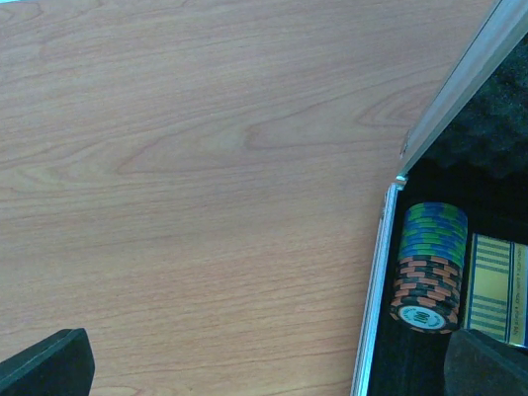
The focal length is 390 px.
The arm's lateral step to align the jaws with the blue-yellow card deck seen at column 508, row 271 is 15.1 cm right.
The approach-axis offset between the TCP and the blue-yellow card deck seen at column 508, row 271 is 13.3 cm.
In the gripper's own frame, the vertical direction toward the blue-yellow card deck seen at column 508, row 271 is down.
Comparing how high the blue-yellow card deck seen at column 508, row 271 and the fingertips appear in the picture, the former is higher.
